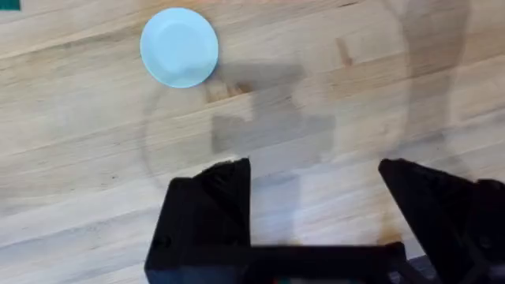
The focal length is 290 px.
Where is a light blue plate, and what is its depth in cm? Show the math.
Pixel: (179, 46)
Opposite edges: (140, 48), (218, 48)
Size in pixels = 218 - 140 = 78 px
True size ~ 11.5 cm
Distance = focal length * true size / size in pixels = 290 * 11.5 / 78 = 42.8 cm
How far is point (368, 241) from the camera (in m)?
0.51
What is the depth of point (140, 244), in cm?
47.9
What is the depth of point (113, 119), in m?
0.45
